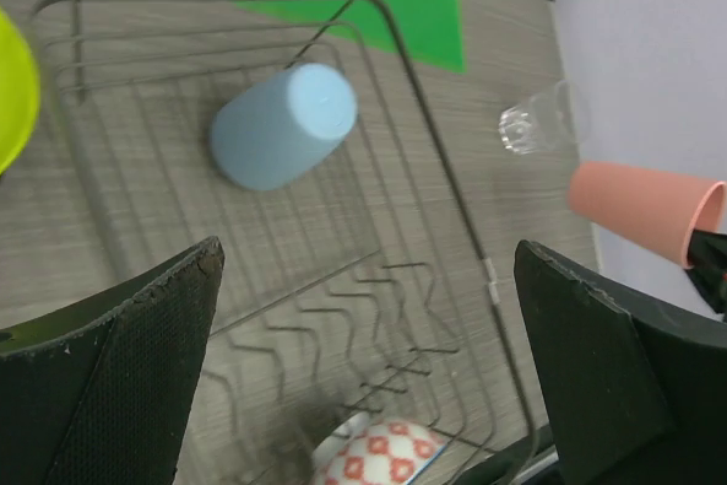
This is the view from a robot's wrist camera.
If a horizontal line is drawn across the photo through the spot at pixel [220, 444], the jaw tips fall above it.
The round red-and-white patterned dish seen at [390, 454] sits 218 mm from the gripper's fingertips.
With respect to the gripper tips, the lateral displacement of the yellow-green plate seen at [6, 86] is 213 mm left.
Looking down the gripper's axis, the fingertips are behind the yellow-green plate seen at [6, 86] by 142 mm.
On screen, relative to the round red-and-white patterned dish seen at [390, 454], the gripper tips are higher.
